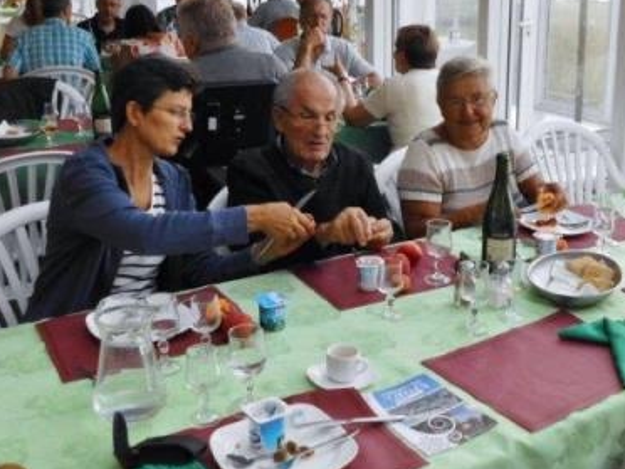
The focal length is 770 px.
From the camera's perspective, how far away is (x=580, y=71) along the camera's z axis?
370 centimetres

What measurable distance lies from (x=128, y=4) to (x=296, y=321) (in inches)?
366

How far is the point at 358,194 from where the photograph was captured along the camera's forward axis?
2.31 metres

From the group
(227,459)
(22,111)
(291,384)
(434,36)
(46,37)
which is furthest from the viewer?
(46,37)

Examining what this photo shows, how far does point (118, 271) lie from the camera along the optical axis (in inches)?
78.0

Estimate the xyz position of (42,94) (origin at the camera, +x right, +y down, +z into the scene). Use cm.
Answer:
(-138, -72, 412)

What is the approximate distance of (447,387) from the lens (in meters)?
1.40

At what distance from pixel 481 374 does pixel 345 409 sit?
0.28 m

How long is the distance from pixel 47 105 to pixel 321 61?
1588 millimetres

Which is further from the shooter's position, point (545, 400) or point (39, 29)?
point (39, 29)

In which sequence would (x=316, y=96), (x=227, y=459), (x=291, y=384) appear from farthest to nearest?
(x=316, y=96)
(x=291, y=384)
(x=227, y=459)

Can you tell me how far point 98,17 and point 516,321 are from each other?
5.62 metres

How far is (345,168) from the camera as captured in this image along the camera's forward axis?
2.29 metres

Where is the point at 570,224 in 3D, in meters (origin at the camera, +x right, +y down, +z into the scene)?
(0.76, -0.03, 2.24)

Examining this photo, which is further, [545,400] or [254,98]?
[254,98]

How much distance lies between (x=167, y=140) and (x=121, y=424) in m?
0.84

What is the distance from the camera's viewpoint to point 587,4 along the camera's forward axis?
11.6 feet

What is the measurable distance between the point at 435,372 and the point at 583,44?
2716mm

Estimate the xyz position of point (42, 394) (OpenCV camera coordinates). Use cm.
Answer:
(-47, 28, 144)

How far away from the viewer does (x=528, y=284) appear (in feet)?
5.95

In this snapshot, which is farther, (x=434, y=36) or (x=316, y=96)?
(x=434, y=36)

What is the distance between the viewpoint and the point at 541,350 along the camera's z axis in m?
1.52

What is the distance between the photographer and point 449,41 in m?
4.48
